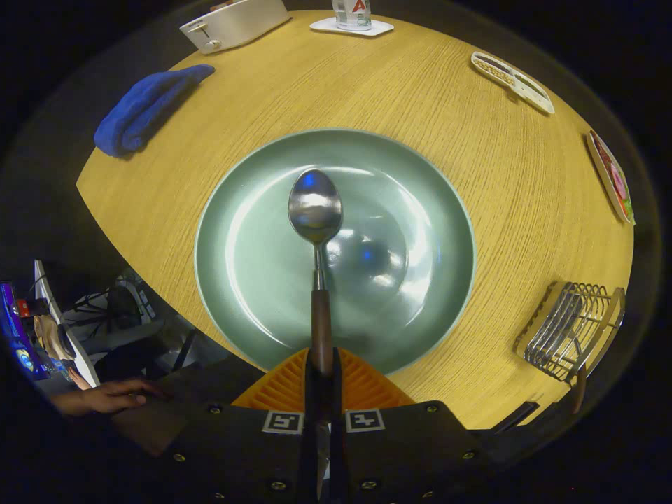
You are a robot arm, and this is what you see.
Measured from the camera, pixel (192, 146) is 19.8 cm away.
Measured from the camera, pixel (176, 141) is 20.1 cm away.
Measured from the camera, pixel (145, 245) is 19.4 cm away.
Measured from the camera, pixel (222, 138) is 19.4 cm away.
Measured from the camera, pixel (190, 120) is 20.2 cm away.
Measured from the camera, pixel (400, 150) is 15.7 cm away.
